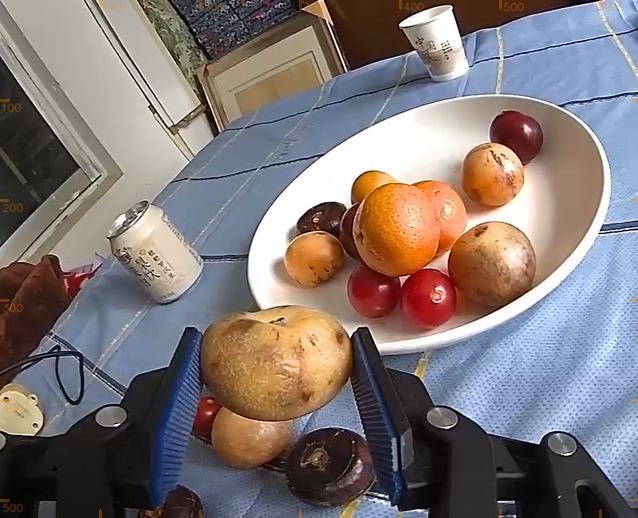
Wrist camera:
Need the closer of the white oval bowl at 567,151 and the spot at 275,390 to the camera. The spot at 275,390.
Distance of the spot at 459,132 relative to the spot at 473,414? About 24.4 cm.
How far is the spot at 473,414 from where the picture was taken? About 17.8 cm.
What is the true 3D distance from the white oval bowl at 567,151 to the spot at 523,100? About 7.2 cm.
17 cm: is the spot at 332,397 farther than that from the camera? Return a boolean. False
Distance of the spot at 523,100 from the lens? About 28.5 cm.
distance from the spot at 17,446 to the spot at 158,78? About 173.2 cm.
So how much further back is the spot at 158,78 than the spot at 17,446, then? About 143.3 cm.
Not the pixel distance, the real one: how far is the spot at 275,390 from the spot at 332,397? About 1.8 cm.
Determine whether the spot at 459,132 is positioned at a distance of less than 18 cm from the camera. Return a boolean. False
